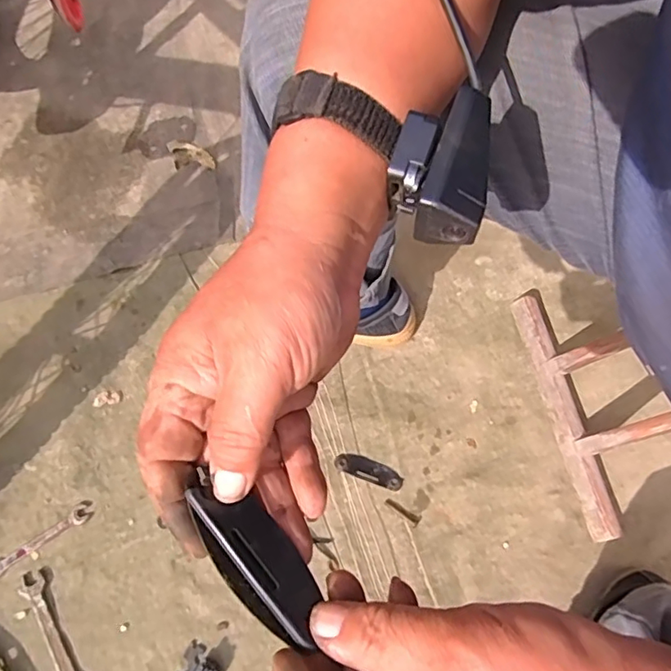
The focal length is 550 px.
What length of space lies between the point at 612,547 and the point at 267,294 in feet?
2.017

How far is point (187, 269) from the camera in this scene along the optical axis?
80.9 cm

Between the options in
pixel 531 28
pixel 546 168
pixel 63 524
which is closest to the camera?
pixel 531 28

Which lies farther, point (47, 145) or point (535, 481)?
point (47, 145)

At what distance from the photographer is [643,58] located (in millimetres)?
342

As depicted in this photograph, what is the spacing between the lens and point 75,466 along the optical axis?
671 millimetres

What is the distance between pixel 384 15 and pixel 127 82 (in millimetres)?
885

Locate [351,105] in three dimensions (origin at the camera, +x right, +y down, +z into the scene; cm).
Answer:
(0.7, -10.4, 25.1)

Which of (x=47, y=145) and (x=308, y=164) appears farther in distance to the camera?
(x=47, y=145)

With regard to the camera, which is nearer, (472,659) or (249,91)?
(472,659)

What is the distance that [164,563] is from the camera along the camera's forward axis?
62.7 centimetres

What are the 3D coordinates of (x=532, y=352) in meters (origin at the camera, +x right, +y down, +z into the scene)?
(0.264, 0.023, 0.742)

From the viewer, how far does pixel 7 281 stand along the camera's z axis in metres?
0.790

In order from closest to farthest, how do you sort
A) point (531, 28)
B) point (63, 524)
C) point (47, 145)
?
point (531, 28) → point (63, 524) → point (47, 145)

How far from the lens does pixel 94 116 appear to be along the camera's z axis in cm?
96.5

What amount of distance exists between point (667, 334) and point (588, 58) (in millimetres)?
179

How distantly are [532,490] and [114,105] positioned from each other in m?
0.917

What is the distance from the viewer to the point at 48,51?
102.7 centimetres

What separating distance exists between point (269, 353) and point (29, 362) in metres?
0.650

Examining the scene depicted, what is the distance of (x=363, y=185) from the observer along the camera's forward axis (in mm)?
250

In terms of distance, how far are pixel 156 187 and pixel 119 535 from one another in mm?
522

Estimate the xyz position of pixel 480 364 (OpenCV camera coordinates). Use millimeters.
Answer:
(200, 40, 763)

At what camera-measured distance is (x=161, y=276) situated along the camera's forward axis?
0.803m
